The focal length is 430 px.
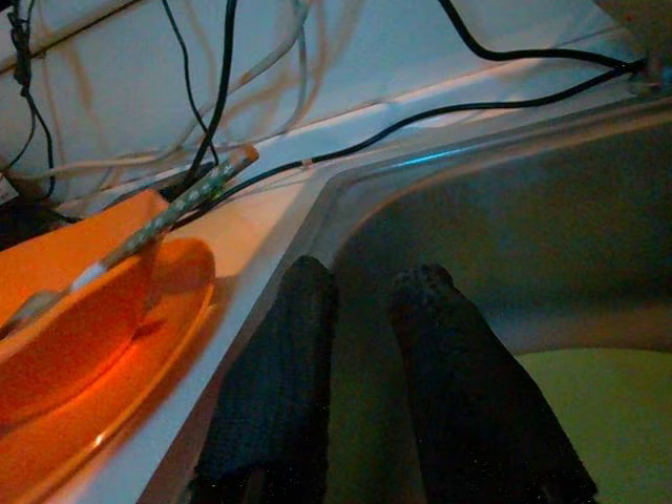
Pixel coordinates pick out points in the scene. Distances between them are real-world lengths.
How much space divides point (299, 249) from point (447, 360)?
0.652ft

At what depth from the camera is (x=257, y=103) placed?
1.376 ft

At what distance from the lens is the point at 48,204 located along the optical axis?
53.8 cm

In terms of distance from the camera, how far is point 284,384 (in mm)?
62

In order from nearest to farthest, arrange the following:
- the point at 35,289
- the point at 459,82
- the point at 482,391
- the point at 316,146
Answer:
1. the point at 482,391
2. the point at 35,289
3. the point at 459,82
4. the point at 316,146

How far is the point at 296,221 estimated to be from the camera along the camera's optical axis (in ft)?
1.024

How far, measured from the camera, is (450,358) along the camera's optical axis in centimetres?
6.8

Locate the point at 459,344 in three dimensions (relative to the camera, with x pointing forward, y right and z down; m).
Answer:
(0.070, 0.020, 0.016)

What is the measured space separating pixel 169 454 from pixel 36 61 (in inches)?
18.85

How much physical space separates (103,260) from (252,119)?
28.6 cm

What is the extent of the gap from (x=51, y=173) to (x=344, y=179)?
395 millimetres

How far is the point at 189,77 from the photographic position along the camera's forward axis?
1.356 ft

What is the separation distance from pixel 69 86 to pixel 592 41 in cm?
50.2

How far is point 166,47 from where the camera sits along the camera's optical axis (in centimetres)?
40.2

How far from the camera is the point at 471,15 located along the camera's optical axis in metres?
0.335

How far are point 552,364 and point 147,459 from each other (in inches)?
10.92

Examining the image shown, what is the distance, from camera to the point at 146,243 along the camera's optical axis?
182 millimetres

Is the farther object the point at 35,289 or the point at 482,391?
the point at 35,289

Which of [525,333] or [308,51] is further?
[308,51]

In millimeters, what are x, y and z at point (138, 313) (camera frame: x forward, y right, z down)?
(205, -97, 32)

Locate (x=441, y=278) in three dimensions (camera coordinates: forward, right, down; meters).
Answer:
(0.093, 0.023, 0.007)

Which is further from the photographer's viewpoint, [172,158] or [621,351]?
[172,158]

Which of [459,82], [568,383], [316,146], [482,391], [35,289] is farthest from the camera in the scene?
[316,146]
